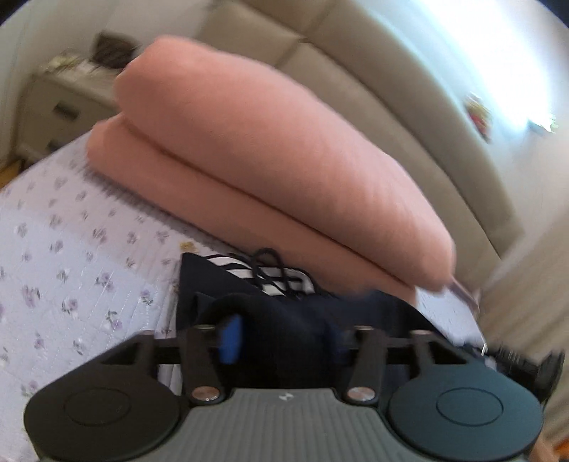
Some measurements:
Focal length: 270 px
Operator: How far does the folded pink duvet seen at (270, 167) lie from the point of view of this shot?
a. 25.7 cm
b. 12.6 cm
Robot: a.
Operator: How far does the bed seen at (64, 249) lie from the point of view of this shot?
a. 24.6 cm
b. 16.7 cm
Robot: b.
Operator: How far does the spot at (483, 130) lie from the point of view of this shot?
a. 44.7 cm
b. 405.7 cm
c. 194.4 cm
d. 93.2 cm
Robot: d.
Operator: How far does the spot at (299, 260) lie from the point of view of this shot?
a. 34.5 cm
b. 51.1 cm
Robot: a.
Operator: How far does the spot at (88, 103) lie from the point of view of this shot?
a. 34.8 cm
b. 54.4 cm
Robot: b.
